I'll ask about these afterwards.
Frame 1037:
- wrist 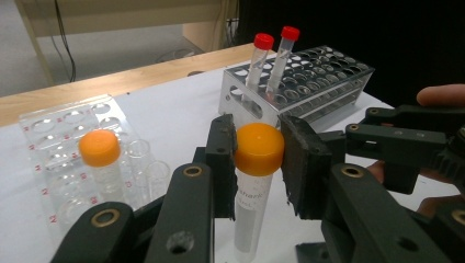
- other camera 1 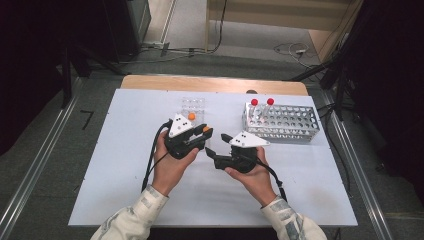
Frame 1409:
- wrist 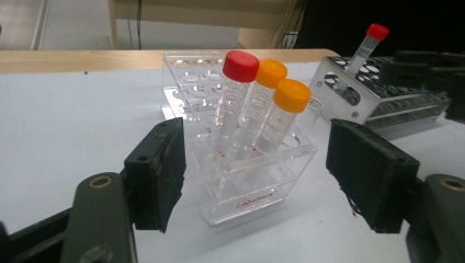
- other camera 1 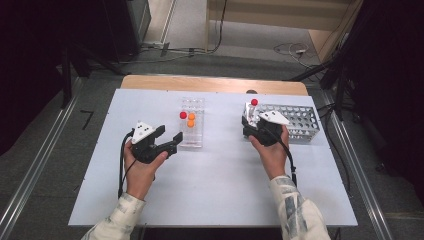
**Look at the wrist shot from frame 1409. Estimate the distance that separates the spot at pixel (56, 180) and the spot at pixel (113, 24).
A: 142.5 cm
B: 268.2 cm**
A

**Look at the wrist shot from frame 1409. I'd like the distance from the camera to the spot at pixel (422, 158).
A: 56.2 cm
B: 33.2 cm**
B

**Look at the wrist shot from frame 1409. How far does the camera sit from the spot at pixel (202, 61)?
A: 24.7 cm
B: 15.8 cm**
A

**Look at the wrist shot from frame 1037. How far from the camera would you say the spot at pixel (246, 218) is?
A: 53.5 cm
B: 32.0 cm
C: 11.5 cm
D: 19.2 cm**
C

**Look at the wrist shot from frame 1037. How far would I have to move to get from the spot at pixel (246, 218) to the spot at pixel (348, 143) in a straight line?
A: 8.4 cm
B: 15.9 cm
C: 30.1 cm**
A

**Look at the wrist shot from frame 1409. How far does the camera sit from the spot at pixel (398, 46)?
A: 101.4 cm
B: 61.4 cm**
A

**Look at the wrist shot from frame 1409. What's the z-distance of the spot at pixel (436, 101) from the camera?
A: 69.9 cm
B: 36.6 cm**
B

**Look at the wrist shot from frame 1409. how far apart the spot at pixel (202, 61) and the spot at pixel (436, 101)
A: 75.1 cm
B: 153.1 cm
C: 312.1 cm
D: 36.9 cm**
D

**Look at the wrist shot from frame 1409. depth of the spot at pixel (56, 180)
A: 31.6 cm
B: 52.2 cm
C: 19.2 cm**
C

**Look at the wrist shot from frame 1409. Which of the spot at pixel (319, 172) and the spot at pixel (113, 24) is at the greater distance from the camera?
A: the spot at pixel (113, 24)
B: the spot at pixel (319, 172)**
A

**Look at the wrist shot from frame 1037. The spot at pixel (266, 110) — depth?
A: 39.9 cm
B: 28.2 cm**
B

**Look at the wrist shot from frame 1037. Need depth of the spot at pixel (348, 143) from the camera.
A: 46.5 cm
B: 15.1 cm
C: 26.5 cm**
B

